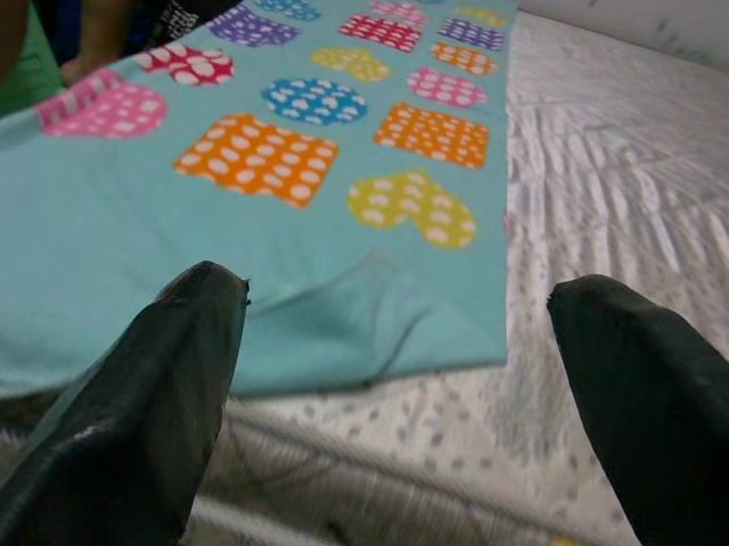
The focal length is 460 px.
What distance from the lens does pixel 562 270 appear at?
433 millimetres

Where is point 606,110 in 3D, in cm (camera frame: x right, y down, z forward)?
(41.8, -27.3, 80.3)

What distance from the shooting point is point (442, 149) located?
565mm

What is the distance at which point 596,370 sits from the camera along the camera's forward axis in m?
0.084

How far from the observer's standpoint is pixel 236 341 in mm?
98

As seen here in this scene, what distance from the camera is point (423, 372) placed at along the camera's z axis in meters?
0.315

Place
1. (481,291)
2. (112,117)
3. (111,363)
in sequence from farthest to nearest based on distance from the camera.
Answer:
(112,117) → (481,291) → (111,363)

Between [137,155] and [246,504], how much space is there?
0.325 m

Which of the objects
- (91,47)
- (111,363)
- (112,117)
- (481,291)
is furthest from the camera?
(91,47)

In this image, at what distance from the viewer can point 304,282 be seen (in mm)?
355

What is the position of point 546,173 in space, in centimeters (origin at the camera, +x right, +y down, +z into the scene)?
(22.5, -11.8, 57.6)

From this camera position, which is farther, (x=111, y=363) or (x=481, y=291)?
(x=481, y=291)

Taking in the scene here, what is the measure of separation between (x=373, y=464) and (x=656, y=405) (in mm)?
219

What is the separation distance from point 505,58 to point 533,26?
1.152 ft

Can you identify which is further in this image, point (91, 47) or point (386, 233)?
point (91, 47)

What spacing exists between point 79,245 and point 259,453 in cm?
20.4

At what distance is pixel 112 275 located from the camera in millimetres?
322

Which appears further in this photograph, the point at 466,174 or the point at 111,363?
the point at 466,174

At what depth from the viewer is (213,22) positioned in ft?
2.376

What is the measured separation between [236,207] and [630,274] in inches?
14.76

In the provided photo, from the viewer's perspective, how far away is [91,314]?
0.968 ft

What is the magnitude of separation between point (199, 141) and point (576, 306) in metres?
0.455

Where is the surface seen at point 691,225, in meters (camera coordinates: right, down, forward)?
(0.388, -0.051, 0.552)
